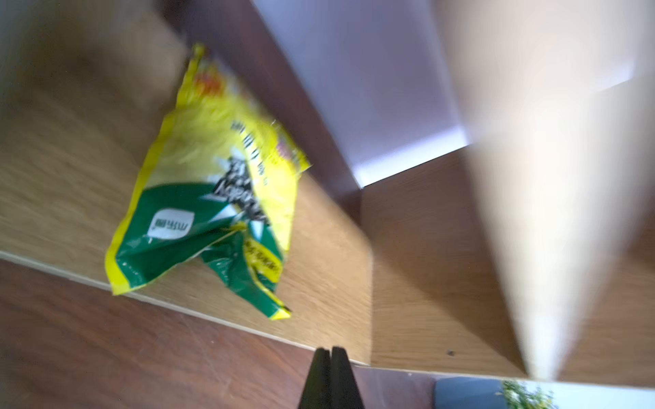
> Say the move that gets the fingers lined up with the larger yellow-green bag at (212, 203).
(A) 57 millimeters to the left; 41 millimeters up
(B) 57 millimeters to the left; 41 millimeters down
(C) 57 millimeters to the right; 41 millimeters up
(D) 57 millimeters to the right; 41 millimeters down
(A) 57 millimeters to the left; 41 millimeters up
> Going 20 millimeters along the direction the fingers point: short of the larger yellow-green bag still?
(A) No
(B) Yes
(B) Yes
